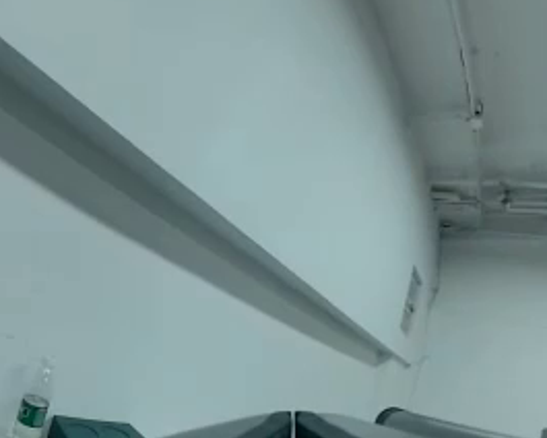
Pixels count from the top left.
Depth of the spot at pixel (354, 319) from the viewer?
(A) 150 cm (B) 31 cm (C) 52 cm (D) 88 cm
(A) 150 cm

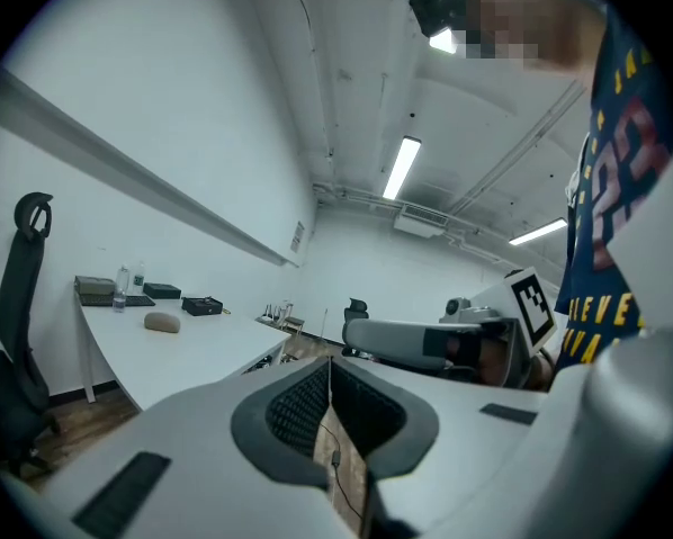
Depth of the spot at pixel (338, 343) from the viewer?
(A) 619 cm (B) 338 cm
(B) 338 cm

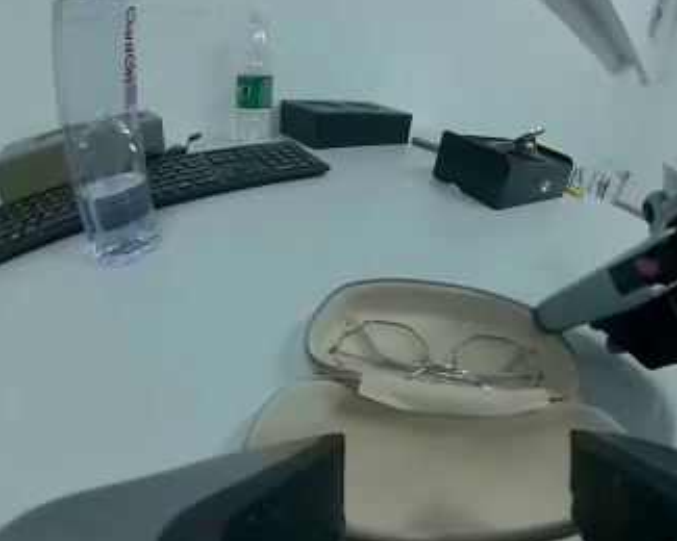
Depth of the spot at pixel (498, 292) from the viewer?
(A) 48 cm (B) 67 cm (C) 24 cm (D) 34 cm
(C) 24 cm

